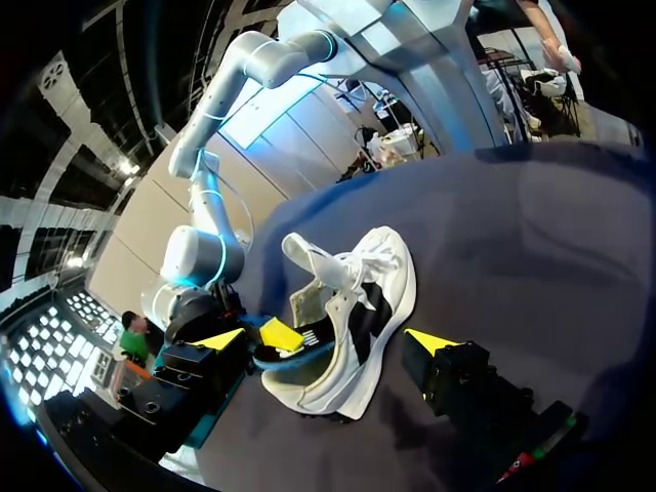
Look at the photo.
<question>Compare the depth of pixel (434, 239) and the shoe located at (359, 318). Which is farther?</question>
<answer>Pixel (434, 239)</answer>
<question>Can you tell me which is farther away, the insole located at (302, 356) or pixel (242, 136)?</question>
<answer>Pixel (242, 136)</answer>
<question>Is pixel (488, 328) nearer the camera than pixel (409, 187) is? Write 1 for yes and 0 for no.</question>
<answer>1</answer>
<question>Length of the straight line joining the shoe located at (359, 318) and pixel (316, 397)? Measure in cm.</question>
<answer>9.4 cm</answer>
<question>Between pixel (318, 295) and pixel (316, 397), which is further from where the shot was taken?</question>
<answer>Pixel (318, 295)</answer>
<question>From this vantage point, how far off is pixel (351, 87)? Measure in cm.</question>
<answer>236.9 cm</answer>
